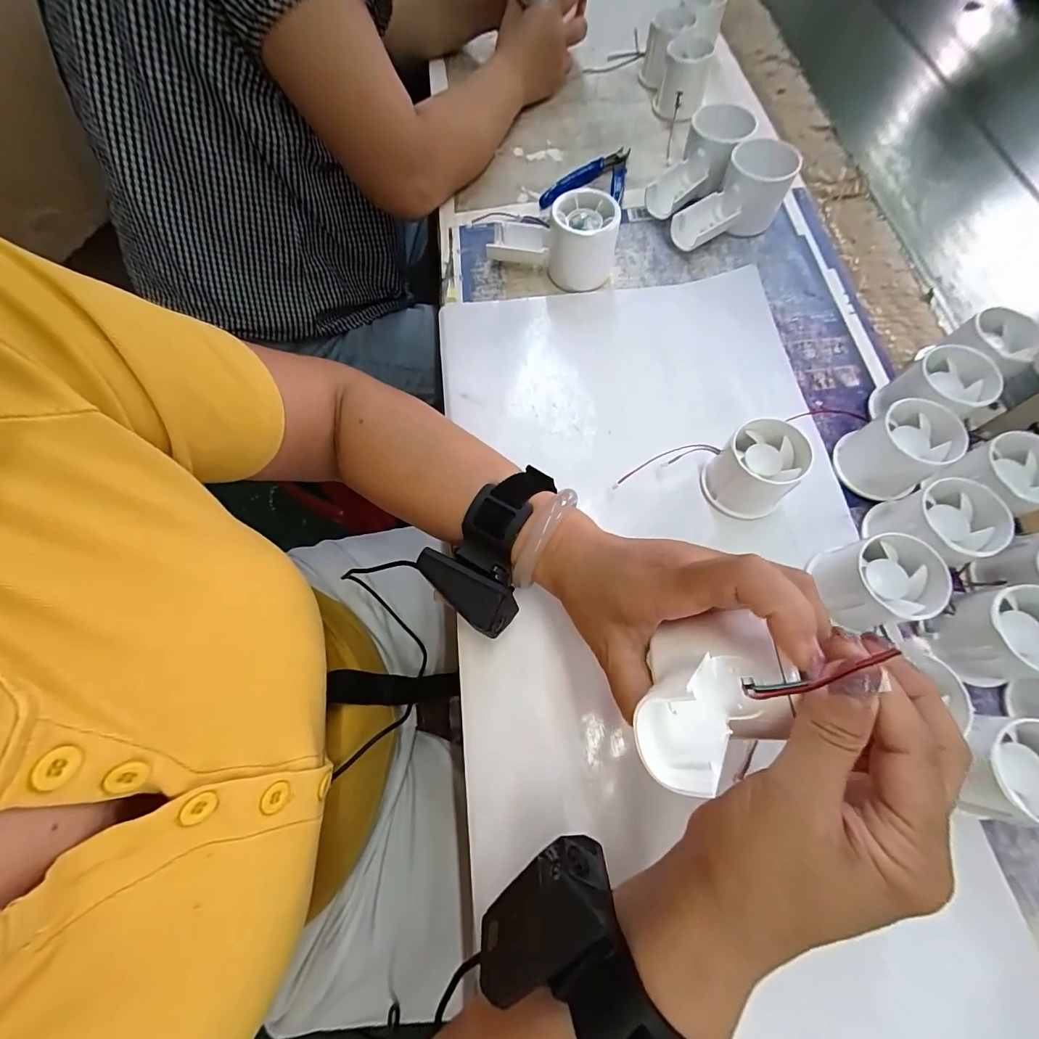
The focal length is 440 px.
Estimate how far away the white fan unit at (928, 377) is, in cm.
32.2
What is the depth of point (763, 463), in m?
0.286
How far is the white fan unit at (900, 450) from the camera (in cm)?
31.1
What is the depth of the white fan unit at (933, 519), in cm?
28.6
